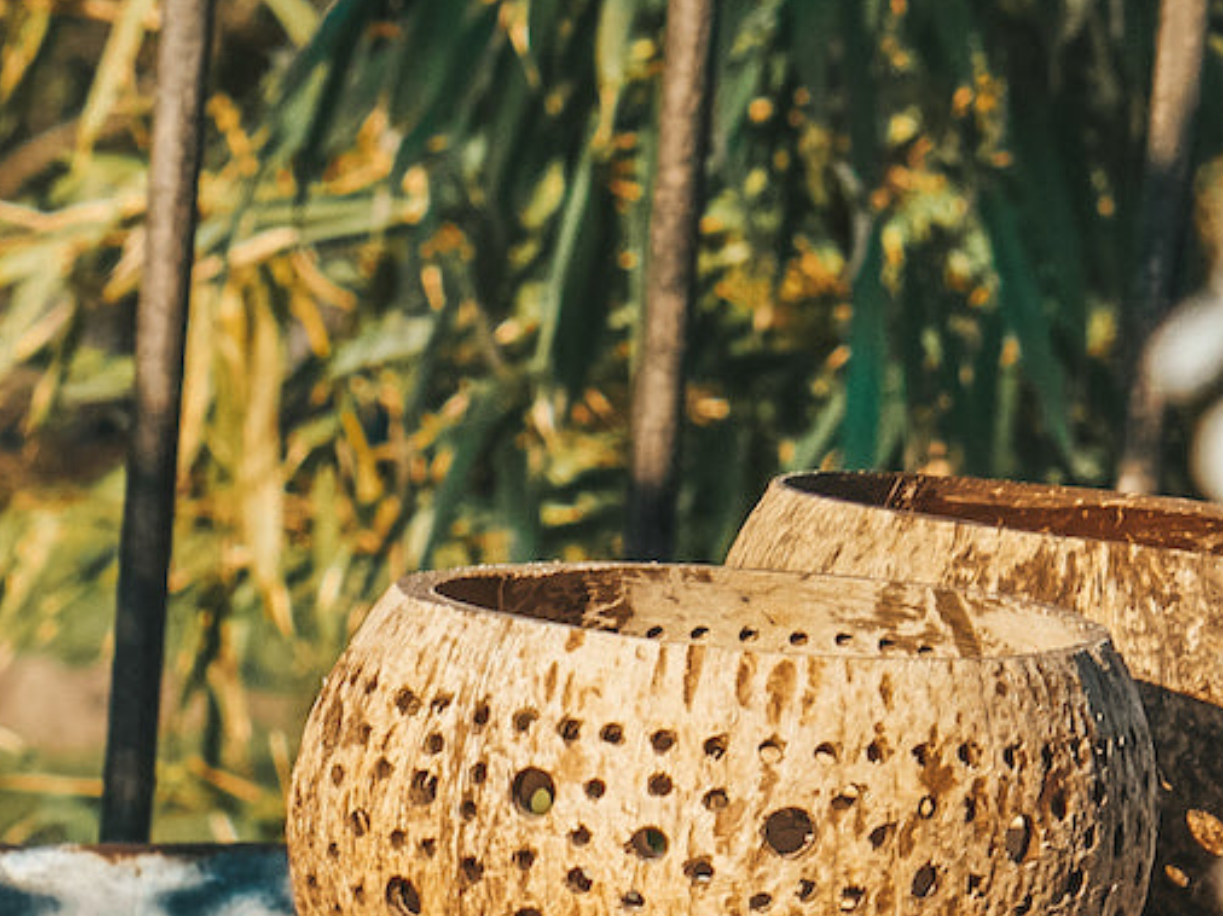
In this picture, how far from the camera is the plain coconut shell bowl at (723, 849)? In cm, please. The depth is 62.1 cm.
